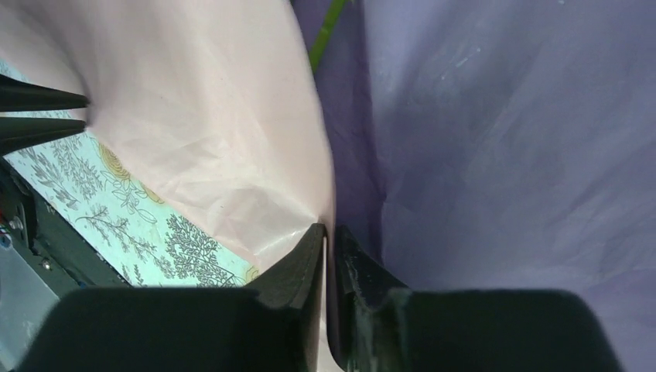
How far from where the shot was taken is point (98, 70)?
0.187 m

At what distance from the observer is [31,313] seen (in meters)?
0.032

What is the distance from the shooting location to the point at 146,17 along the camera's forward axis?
16.3 centimetres

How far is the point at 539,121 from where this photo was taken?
0.105 metres

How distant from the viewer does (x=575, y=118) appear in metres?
0.100

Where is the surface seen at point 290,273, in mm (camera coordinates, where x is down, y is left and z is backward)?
(22, 11, -89)

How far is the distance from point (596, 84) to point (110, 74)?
221mm

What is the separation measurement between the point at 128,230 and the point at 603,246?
0.926 ft

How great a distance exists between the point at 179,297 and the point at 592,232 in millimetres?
124

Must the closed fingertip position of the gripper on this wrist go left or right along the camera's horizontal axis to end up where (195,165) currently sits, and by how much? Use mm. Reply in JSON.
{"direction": "left", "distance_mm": 71}

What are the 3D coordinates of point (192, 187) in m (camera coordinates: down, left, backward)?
(-0.001, 0.076, -0.182)

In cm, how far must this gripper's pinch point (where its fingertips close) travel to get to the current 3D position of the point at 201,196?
7.7

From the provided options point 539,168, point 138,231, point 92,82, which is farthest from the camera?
point 138,231

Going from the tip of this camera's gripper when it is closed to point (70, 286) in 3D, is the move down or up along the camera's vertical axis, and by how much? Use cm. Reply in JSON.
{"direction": "down", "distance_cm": 7.8}

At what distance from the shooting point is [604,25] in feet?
0.298

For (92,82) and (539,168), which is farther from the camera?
(92,82)

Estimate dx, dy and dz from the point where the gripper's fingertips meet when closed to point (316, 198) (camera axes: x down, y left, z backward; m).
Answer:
(-0.014, 0.006, 0.000)

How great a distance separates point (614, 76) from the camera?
0.305 feet

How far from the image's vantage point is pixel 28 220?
1.075 feet

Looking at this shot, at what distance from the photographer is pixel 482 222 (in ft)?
0.400

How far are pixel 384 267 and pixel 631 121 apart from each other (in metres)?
0.082

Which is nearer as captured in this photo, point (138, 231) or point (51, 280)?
point (138, 231)

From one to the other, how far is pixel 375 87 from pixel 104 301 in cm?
11.1

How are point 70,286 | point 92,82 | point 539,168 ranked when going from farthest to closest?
point 70,286, point 92,82, point 539,168

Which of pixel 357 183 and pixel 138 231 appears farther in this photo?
pixel 138 231

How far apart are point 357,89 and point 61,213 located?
1.036 ft

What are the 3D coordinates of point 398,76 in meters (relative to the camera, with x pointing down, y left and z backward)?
(-0.041, -0.024, -0.119)
